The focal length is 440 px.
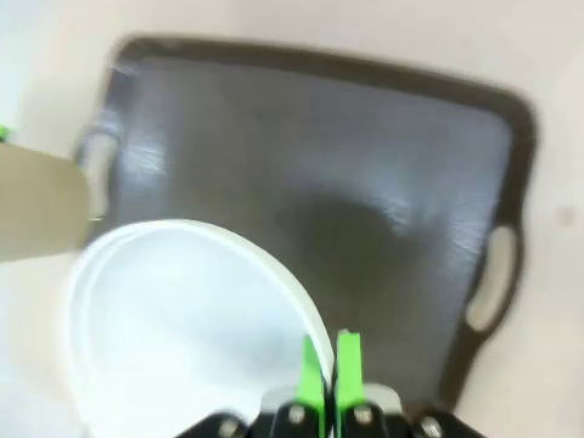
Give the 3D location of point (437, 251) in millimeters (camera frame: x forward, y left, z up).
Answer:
(346, -118, -26)

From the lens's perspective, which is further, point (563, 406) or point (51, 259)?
point (51, 259)

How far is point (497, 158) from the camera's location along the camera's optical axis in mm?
325

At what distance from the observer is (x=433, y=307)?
1.145ft

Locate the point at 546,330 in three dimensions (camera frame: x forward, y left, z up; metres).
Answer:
(0.323, -0.215, -0.093)

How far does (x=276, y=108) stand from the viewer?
379 mm

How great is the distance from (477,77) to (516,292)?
0.181m

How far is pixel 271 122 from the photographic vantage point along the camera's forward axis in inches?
15.02

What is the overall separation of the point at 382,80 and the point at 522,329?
24.0 centimetres

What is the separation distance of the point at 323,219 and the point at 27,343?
1.476ft

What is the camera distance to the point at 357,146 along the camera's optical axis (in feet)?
1.182

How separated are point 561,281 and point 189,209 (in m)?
0.340

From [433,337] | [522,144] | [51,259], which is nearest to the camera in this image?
[522,144]

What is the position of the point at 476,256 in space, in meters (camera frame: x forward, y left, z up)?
(0.336, -0.149, -0.029)

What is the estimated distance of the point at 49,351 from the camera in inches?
19.79

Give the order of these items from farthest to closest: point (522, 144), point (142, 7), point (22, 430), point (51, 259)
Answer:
point (22, 430), point (51, 259), point (142, 7), point (522, 144)

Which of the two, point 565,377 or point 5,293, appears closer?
point 565,377

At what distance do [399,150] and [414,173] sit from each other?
2.2 cm

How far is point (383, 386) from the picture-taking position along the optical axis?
367 mm

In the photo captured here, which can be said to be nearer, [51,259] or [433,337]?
[433,337]

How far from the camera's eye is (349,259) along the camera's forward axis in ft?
1.212

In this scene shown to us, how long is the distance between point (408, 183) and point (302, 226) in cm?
9.7

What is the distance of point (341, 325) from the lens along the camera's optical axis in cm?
37.5
